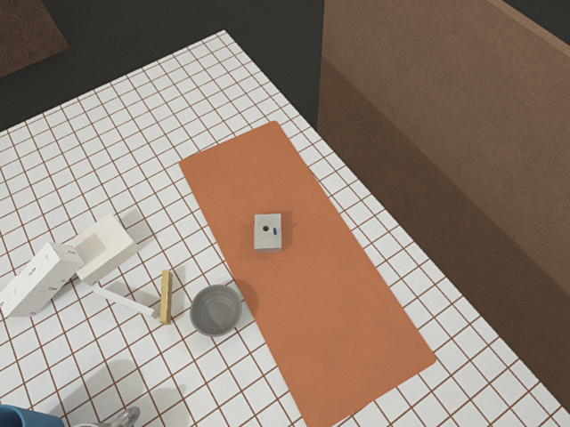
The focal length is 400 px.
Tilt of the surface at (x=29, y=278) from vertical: 70 degrees
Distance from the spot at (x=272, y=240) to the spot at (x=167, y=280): 18.1 centimetres
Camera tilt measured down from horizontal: 63 degrees
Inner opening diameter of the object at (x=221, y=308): 7.5 centimetres
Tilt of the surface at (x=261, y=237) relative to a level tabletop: 0 degrees
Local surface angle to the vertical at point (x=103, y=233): 90 degrees
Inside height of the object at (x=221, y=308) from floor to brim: 2.3 centimetres
